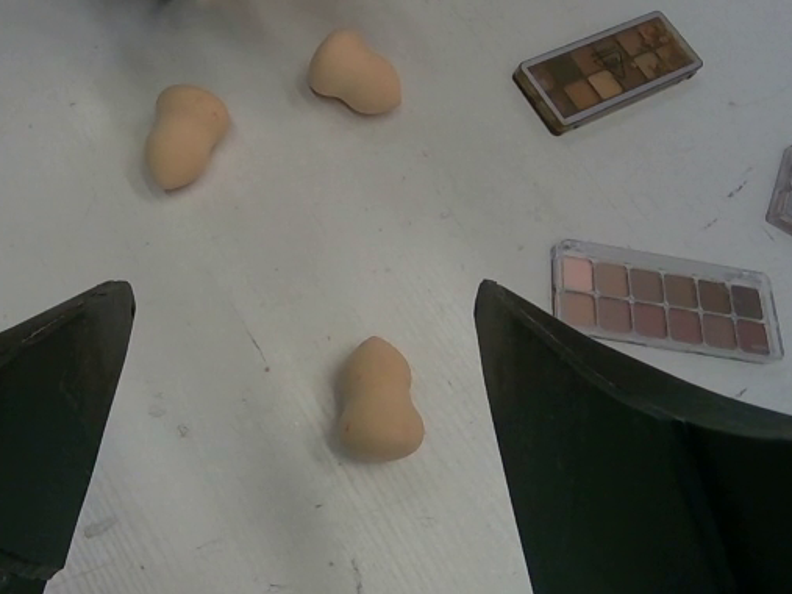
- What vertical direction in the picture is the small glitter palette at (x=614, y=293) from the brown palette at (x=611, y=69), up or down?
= down
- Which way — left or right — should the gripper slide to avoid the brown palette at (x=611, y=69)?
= left
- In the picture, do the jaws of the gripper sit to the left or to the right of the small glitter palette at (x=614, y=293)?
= left
